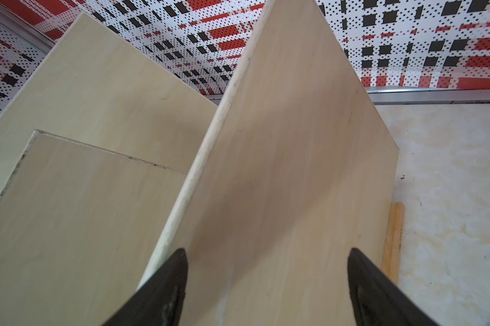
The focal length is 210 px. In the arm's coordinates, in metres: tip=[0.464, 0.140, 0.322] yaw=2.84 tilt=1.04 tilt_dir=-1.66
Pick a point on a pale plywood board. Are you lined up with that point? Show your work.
Pale plywood board: pixel (285, 194)
Spot straight below the gripper: (300, 269)
Offset right in the picture ≈ 0.000 m
Offset up in the picture ≈ 0.043 m
Picture right, in the arm's axes = (cos(yaw), sin(yaw)) = (cos(2.84), sin(2.84)) = (-0.955, 0.297)
Picture up, in the arm's axes = (-sin(yaw), cos(yaw)) = (-0.297, -0.955)
Move = offset right · picture right + offset up · picture up = 0.000 · (-0.955, 0.297) + 0.043 · (-0.297, -0.955) = (-0.013, -0.041) m
New position = tip + move = (0.464, 0.140) + (-0.013, -0.041) = (0.451, 0.099) m
Distance to move = √((-0.013)² + (-0.041)²) = 0.043 m
Lined up (within 0.02 m)? 0.043 ≥ 0.02, so no
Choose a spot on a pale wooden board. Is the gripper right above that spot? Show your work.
Pale wooden board: pixel (55, 265)
Spot straight below the gripper: (300, 269)
Offset right in the picture ≈ -0.232 m
Offset up in the picture ≈ 0.002 m
Picture right, in the arm's axes = (cos(yaw), sin(yaw)) = (cos(2.84), sin(2.84)) = (-0.955, 0.297)
Picture up, in the arm's axes = (-sin(yaw), cos(yaw)) = (-0.297, -0.955)
Move = offset right · picture right + offset up · picture up = -0.232 · (-0.955, 0.297) + 0.002 · (-0.297, -0.955) = (0.221, -0.071) m
New position = tip + move = (0.464, 0.140) + (0.221, -0.071) = (0.685, 0.069) m
Distance to move = √(0.221² + (-0.071)²) = 0.232 m
Lined up (within 0.02 m)? 0.232 ≥ 0.02, so no
